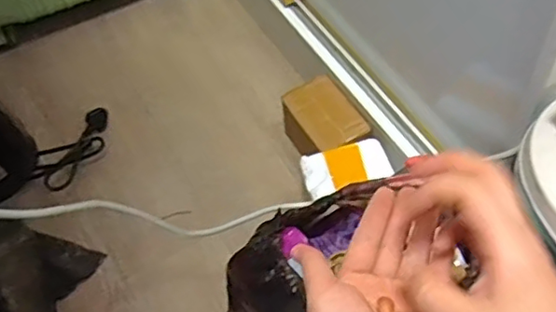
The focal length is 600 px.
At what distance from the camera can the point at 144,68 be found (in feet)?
3.537

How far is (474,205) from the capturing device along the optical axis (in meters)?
0.302

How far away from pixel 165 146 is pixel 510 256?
2.406ft

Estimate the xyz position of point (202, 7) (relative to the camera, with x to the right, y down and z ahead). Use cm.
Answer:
(-13.8, -27.5, 113.5)

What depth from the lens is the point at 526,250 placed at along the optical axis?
0.302m

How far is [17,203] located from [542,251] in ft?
2.431

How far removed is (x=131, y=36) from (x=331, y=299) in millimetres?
871

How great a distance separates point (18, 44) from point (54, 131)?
199 mm

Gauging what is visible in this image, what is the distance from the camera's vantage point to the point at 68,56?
110.6cm

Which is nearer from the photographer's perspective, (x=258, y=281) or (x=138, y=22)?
(x=258, y=281)

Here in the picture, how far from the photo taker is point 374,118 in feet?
2.753

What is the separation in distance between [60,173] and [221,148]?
0.240m

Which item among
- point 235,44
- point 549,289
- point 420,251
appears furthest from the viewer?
point 235,44

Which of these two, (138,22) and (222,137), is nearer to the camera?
(222,137)

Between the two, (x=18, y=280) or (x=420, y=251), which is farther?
(x=18, y=280)

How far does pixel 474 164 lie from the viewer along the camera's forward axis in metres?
0.327

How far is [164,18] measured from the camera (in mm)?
1132

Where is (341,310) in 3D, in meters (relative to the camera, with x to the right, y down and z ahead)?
(0.037, 0.089, 0.346)

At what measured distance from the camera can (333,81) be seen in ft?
2.910

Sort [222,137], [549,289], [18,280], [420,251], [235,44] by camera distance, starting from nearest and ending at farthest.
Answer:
[549,289] < [420,251] < [18,280] < [222,137] < [235,44]

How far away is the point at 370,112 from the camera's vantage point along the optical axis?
845 millimetres

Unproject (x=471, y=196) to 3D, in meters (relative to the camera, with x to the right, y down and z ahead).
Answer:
(0.099, 0.021, 0.303)

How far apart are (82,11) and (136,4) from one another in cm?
9.7
